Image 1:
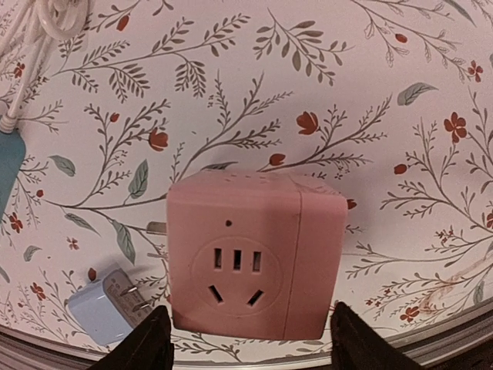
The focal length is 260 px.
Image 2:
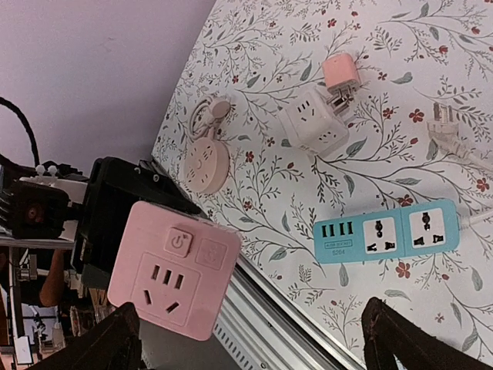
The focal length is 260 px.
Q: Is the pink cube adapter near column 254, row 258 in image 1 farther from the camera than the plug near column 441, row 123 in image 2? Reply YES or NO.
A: NO.
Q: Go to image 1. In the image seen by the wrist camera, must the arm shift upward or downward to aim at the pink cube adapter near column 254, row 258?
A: Up.
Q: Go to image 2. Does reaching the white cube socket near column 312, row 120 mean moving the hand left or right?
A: Right.
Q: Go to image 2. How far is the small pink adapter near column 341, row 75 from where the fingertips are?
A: Approximately 29 centimetres.
